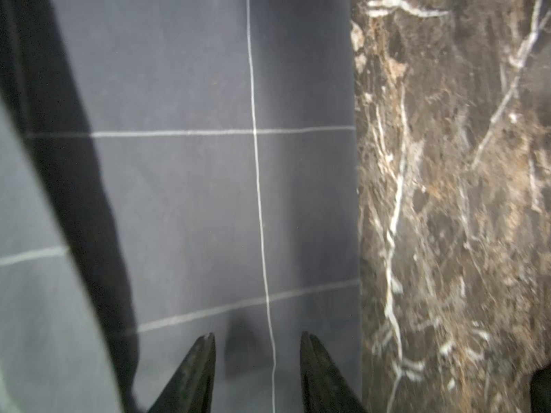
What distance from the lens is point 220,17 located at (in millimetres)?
108

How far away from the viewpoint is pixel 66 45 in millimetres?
86

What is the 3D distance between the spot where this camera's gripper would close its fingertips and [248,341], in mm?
35

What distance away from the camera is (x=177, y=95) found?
3.98 inches

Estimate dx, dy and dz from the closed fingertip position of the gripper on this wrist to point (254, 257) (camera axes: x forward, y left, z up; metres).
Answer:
(0.028, 0.003, 0.027)

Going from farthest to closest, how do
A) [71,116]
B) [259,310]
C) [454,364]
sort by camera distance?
[454,364]
[259,310]
[71,116]

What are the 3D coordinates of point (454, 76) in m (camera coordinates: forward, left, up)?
(0.166, -0.117, 0.080)

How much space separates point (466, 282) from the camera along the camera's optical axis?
0.601ft

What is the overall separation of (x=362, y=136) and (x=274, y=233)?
0.076 metres

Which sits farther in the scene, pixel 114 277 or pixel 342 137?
pixel 342 137

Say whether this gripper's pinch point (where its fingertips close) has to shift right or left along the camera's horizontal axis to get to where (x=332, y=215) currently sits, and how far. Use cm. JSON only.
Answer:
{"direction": "right", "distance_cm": 4.1}

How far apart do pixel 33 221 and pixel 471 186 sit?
247 millimetres

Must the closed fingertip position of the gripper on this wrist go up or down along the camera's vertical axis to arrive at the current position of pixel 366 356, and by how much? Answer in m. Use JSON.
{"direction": "down", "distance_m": 0.038}

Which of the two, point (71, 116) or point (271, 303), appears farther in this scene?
point (271, 303)

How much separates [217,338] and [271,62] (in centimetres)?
13.5

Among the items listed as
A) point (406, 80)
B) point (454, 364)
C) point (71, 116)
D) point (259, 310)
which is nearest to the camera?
point (71, 116)

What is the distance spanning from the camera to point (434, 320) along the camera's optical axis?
0.570 feet

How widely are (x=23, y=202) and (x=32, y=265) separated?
0.021 meters

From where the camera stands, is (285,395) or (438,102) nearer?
(285,395)

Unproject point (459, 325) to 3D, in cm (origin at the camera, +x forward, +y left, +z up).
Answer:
(18.4, -13.6, -8.3)

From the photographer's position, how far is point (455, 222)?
175 millimetres

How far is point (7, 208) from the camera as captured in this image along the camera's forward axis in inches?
2.78

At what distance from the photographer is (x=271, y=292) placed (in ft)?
0.418

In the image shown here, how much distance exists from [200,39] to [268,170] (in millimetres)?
64

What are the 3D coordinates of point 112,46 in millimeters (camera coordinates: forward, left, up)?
(93, 69, 63)

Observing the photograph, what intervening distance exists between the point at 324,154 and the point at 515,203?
173mm

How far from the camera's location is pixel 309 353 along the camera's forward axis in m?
0.080
